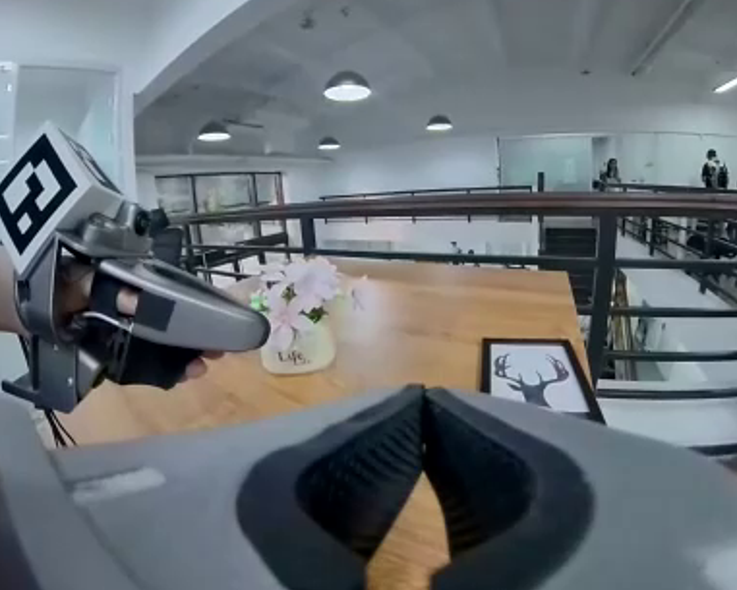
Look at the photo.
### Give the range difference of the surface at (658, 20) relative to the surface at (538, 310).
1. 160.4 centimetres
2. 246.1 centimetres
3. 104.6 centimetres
3

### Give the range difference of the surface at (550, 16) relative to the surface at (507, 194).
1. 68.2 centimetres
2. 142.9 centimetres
2

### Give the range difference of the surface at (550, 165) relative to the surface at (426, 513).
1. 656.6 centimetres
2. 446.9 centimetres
2

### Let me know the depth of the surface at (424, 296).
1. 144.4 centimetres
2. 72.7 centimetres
2

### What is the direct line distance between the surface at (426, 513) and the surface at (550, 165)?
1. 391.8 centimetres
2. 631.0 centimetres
2

